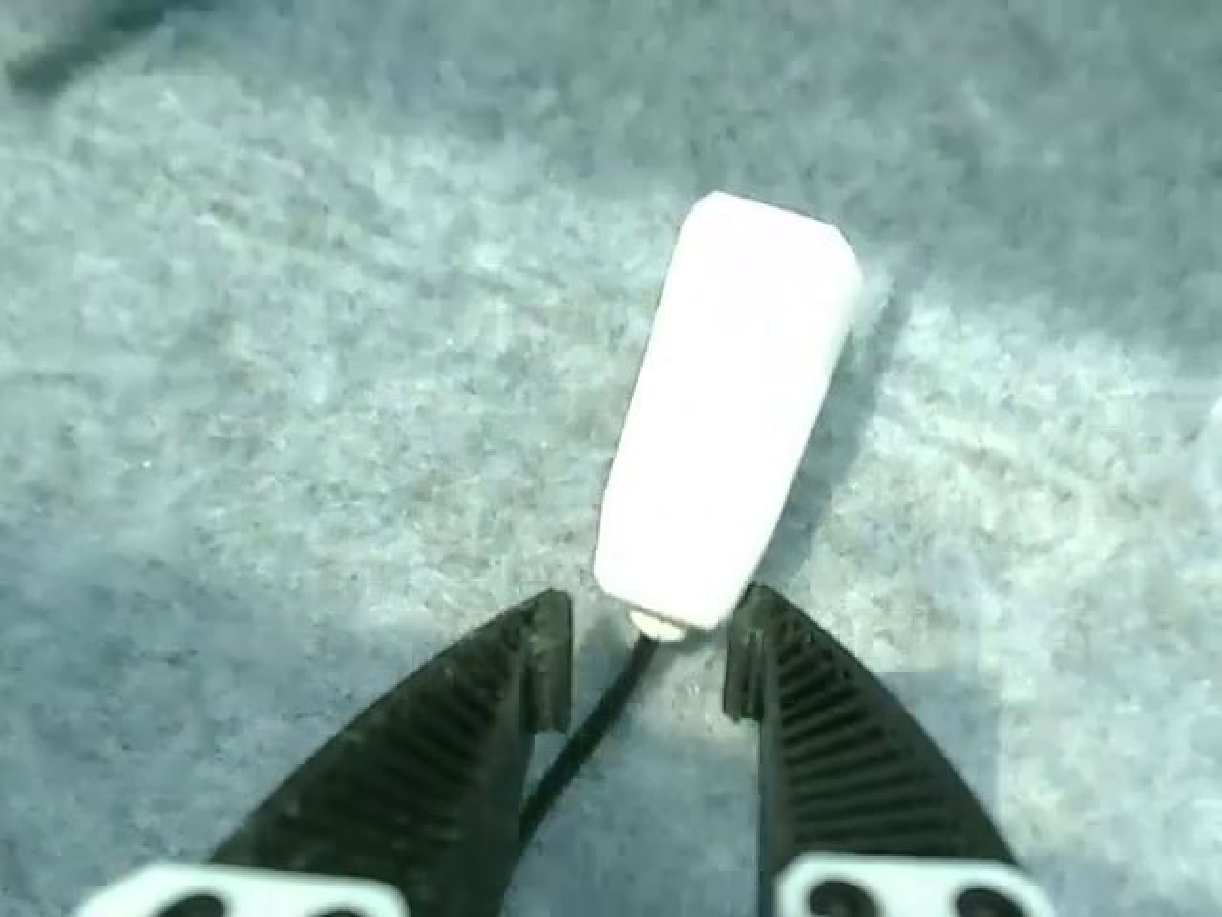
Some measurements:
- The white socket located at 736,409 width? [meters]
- 0.024 meters
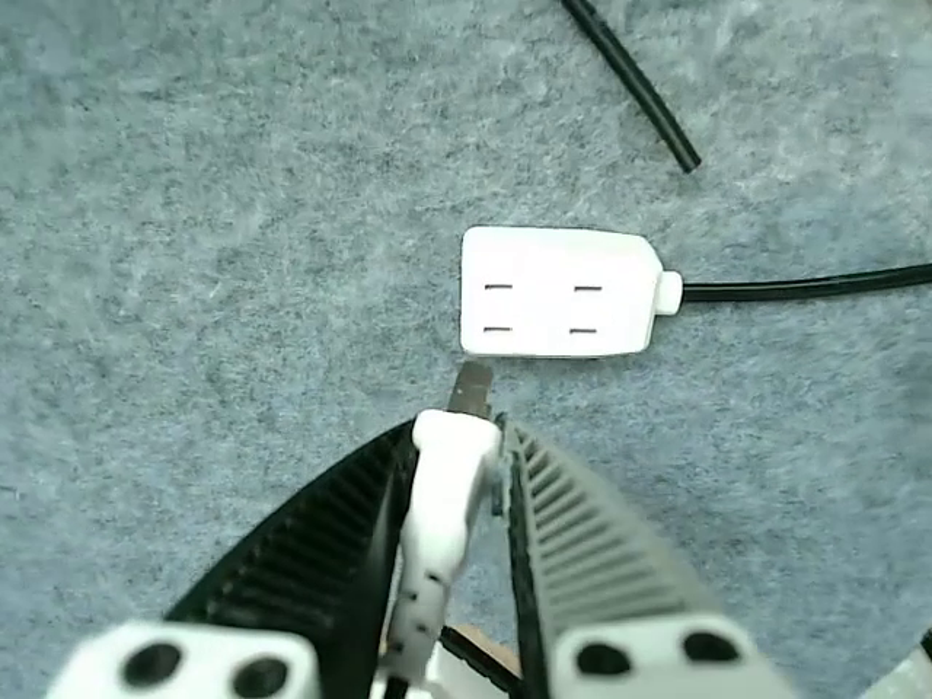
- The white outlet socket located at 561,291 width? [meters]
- 0.033 meters
